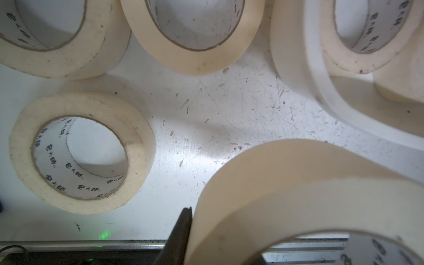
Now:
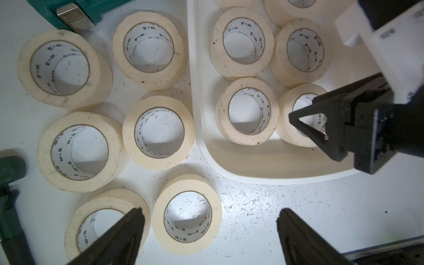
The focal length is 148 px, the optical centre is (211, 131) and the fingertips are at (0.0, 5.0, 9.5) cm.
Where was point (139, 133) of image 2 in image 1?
out of view
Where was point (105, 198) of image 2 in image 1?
[81, 98]
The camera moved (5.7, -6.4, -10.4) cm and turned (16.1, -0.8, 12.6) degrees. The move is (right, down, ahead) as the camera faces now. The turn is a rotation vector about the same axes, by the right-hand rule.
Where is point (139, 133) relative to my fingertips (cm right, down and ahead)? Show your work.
Same point in image 1: out of view, so can't triangulate
Estimated depth ≈ 25.6 cm
Right of the camera = (x − centre x) × depth ÷ focal length = (139 − 211) × 25.6 ÷ 148 = -12.5 cm
Down from the camera = (y − centre y) × depth ÷ focal length = (133 − 131) × 25.6 ÷ 148 = 0.3 cm
From the fingertips = (right, down, depth) − fingertips = (-12.5, 0.3, 25.6) − (0.0, 5.0, 9.5) = (-12.5, -4.7, 16.1) cm
Would the fingertips close on that exact spot? no
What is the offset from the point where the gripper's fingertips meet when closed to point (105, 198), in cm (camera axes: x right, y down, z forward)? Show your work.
Same point in image 1: (81, 98)
Lens distortion: small, but non-square pixels can throw off triangulation
Estimated depth ≈ 23.0 cm
Right of the camera ≈ -16.5 cm
Down from the camera ≈ 9.7 cm
From the fingertips = (right, down, depth) − fingertips = (-16.5, 9.7, 23.0) − (0.0, 5.0, 9.5) = (-16.5, 4.7, 13.5) cm
Would the fingertips close on that exact spot? no
